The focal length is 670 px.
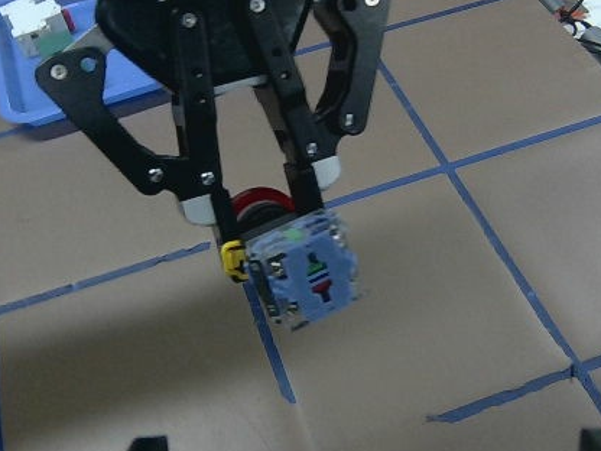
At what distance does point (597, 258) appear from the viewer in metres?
0.630

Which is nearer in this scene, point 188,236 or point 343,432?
point 343,432

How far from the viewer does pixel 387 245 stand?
0.658m

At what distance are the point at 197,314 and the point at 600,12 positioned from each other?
709 mm

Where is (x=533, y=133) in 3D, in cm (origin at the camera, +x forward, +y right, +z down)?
(72.7, 25.6, -10.1)

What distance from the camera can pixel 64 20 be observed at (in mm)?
856

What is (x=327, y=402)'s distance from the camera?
56.9 cm

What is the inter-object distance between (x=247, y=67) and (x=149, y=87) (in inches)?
21.79

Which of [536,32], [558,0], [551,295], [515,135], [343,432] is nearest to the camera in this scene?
[343,432]

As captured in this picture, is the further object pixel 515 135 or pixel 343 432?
pixel 515 135

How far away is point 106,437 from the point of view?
56.7 cm

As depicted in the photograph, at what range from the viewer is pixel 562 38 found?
2.667 ft

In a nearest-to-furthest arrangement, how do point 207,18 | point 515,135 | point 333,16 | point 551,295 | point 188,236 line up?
point 207,18 < point 333,16 < point 551,295 < point 188,236 < point 515,135

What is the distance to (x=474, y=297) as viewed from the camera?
24.24 inches

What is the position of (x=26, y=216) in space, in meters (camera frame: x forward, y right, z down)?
(0.712, -0.287, -0.010)

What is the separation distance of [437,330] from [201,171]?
37.0 cm

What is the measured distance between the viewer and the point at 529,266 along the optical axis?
2.069ft

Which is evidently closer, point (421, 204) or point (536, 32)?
point (421, 204)

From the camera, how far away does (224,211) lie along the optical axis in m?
0.306

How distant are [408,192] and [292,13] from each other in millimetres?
444

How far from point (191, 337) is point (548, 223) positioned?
362mm

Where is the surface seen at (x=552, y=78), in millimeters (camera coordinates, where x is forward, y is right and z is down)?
(774, 295, -172)

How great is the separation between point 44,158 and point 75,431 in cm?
32.7
